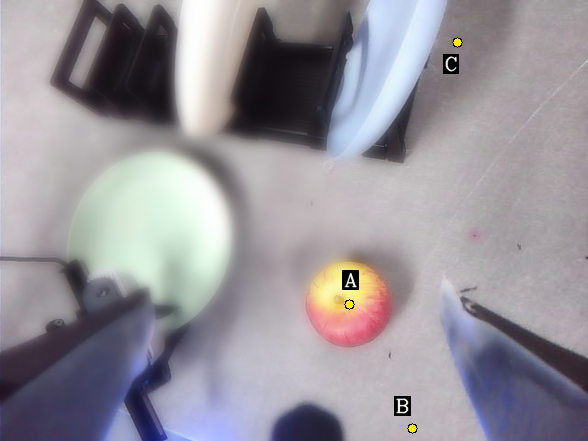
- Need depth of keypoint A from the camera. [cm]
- about 33.3cm
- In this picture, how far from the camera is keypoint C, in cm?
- about 42.5cm
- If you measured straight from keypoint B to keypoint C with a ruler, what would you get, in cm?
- about 37.1cm
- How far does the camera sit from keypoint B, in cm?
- about 35.5cm
